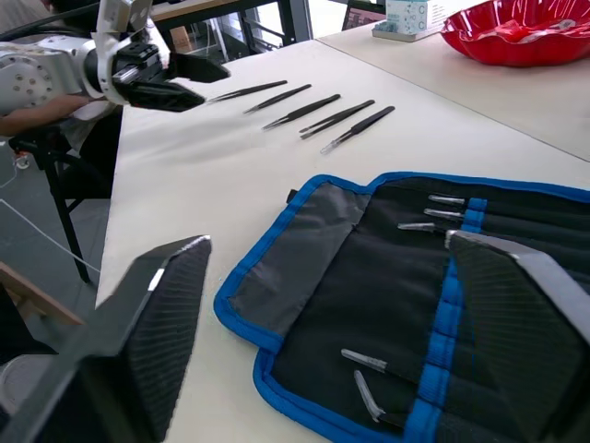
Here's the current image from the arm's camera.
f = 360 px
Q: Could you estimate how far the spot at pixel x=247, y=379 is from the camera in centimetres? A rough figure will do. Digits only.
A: 19
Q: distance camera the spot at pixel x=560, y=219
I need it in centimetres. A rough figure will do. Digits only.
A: 22
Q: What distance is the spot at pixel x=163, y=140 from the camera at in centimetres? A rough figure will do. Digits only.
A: 47
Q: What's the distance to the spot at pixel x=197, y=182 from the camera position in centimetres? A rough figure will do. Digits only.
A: 37
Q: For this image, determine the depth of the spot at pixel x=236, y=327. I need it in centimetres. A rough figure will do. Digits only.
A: 21
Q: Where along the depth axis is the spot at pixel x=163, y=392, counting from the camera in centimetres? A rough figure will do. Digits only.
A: 7
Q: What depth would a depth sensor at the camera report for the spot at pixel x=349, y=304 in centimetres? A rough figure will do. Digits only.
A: 21
